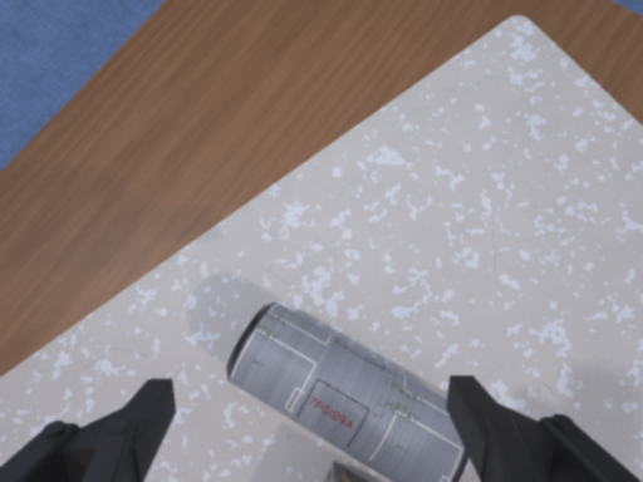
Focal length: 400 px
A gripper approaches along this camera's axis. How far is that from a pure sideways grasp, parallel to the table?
approx. 77 degrees

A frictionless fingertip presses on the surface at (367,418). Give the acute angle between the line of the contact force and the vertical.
approx. 4 degrees

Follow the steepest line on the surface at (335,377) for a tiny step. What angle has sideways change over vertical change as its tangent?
approx. 73 degrees

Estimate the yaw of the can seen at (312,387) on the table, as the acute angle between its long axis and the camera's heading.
approx. 58 degrees

